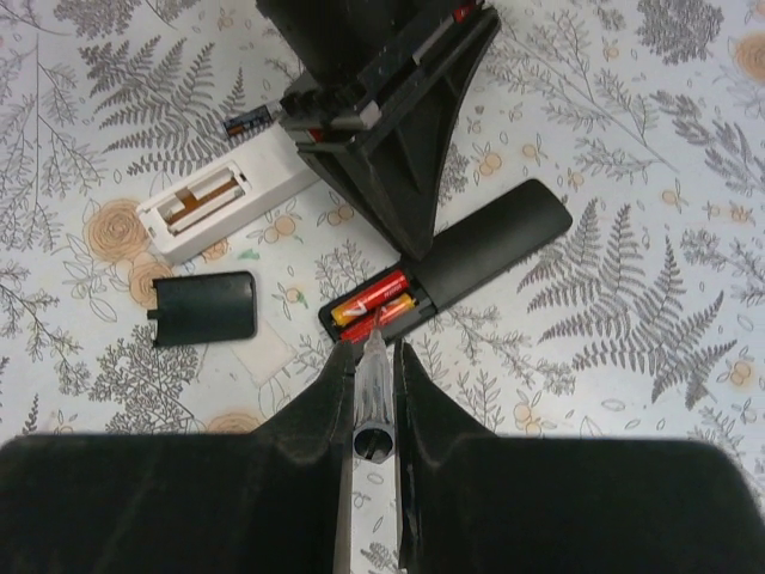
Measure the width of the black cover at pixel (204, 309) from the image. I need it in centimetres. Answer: 3.7 cm
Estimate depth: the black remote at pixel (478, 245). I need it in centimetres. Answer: 25.9 cm
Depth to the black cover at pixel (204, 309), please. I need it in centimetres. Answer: 25.6 cm
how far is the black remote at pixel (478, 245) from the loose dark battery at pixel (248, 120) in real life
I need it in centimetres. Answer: 15.9 cm
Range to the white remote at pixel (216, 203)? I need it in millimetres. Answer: 268 mm
